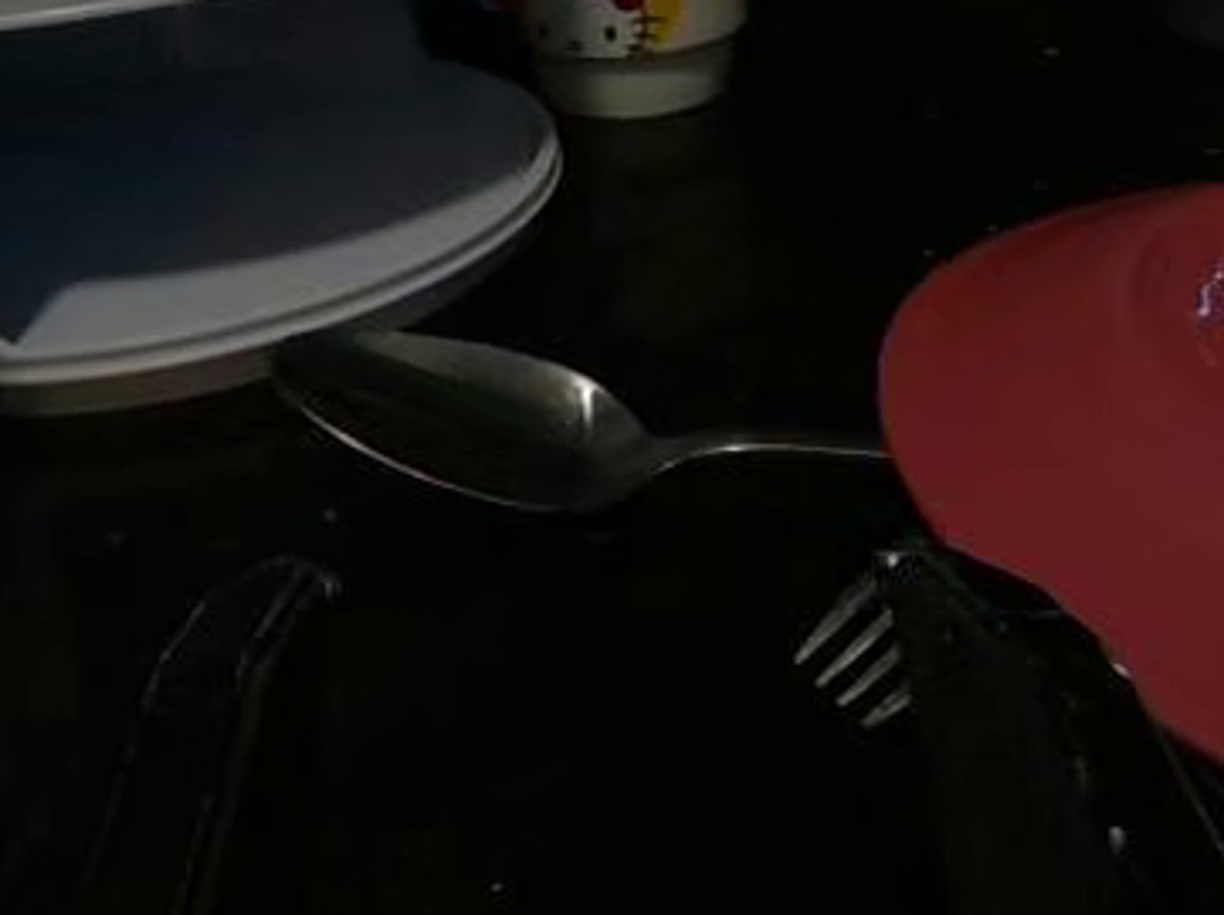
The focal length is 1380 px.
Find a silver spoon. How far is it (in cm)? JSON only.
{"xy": [500, 425], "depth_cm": 23.5}
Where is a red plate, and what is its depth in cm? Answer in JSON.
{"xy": [1201, 408], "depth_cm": 21.2}
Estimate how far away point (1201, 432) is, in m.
0.207
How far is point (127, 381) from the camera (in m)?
0.320
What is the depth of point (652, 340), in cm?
33.0
